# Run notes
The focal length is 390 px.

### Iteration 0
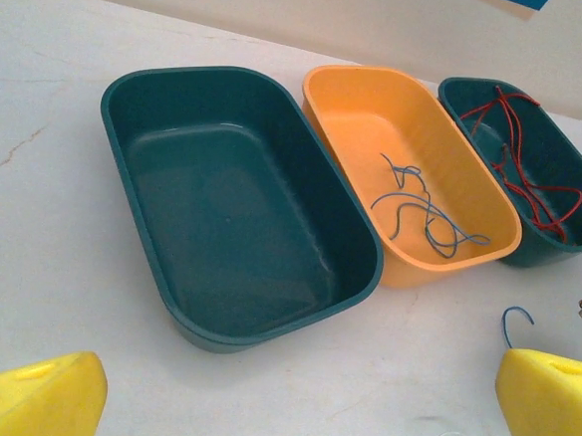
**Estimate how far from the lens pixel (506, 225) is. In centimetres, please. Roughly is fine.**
37 cm


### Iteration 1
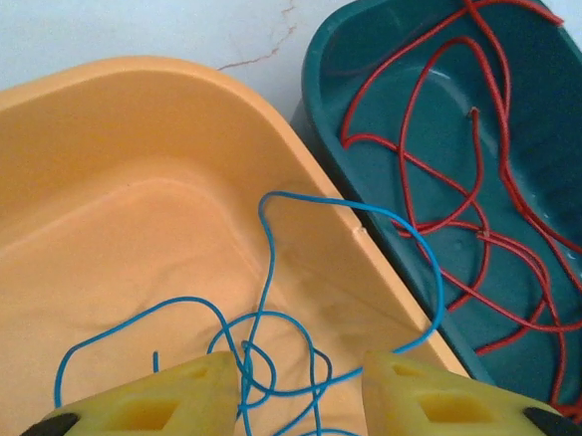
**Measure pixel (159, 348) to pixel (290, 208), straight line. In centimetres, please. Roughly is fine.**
8 cm

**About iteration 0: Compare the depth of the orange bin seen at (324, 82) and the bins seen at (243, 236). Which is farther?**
the orange bin


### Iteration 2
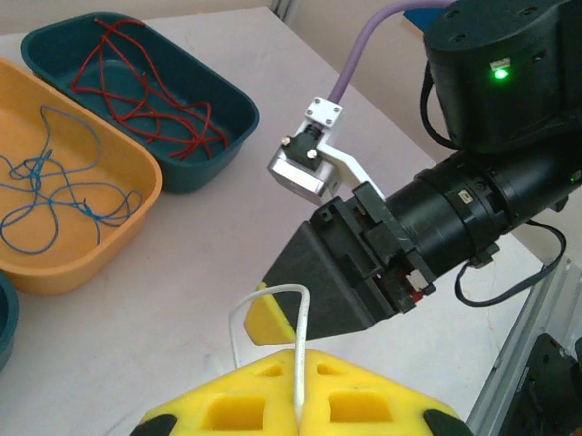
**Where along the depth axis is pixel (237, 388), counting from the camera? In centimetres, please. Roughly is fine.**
7 cm

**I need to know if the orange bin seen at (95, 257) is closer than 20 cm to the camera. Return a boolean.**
false

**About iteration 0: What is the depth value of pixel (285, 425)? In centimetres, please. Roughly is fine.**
27 cm


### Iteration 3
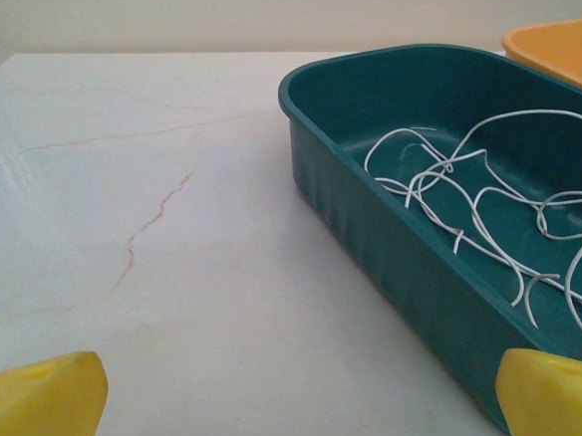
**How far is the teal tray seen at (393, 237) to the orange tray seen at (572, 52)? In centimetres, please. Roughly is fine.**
31 cm

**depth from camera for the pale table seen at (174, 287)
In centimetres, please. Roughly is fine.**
20 cm

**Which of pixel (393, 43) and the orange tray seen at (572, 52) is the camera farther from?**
pixel (393, 43)

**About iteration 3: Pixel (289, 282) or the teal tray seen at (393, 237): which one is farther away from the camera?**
pixel (289, 282)

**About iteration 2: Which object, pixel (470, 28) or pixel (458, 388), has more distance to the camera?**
pixel (458, 388)

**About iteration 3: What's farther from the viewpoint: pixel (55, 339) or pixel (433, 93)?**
pixel (433, 93)

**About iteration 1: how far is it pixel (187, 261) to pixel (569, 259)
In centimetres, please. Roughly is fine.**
23 cm

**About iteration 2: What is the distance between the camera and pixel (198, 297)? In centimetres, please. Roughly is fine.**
39 cm

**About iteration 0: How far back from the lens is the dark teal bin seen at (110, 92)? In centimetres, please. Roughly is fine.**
30 cm

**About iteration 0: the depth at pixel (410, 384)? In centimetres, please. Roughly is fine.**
31 cm

